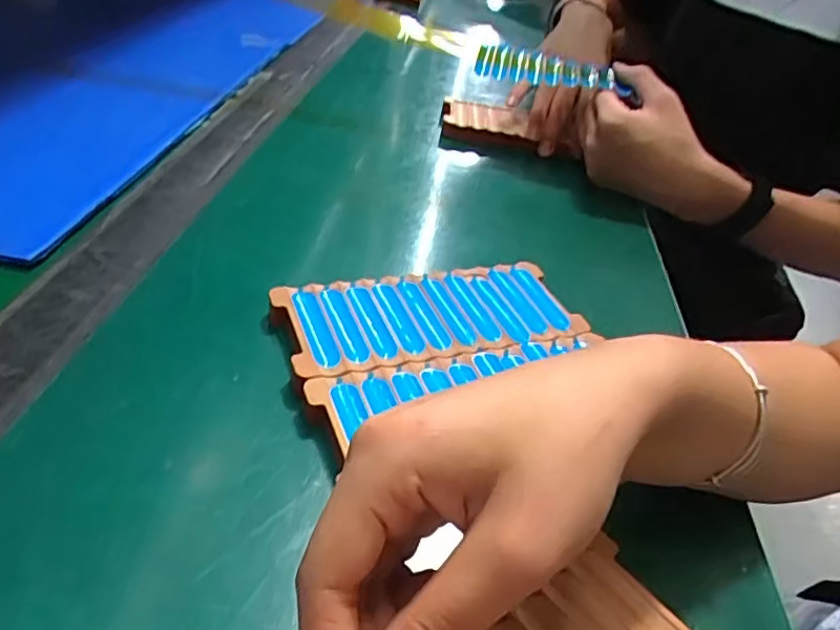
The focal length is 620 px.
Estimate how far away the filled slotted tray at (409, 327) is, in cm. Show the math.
Endpoints: (291, 355), (589, 325)
True span ≈ 17.4 cm
Apparent span = √((589 - 291)² + (355 - 325)²) = 300 px
Distance = focal length · true span / apparent span = 620 · 17.4 / 300 = 36.0 cm
